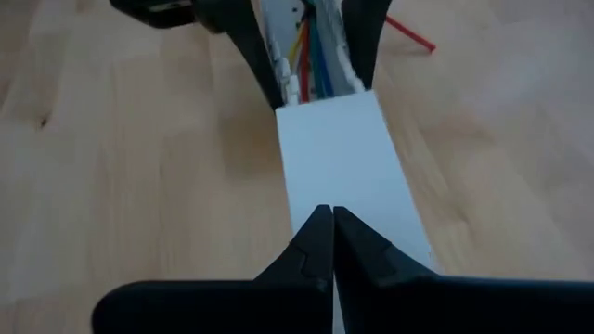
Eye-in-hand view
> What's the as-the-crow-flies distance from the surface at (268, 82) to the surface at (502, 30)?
The estimated distance from the surface at (502, 30) to the surface at (268, 82) is 8.5 in.
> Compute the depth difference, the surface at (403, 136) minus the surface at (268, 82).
The depth offset of the surface at (403, 136) relative to the surface at (268, 82) is 1.7 in.
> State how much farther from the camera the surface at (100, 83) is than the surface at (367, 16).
The distance from the camera to the surface at (100, 83) minus the distance to the surface at (367, 16) comes out to 4.0 in.
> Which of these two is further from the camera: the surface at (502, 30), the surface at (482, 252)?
For the surface at (502, 30) versus the surface at (482, 252), the deeper object is the surface at (502, 30).
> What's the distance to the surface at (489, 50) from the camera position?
The distance between the lens and the surface at (489, 50) is 9.3 in.
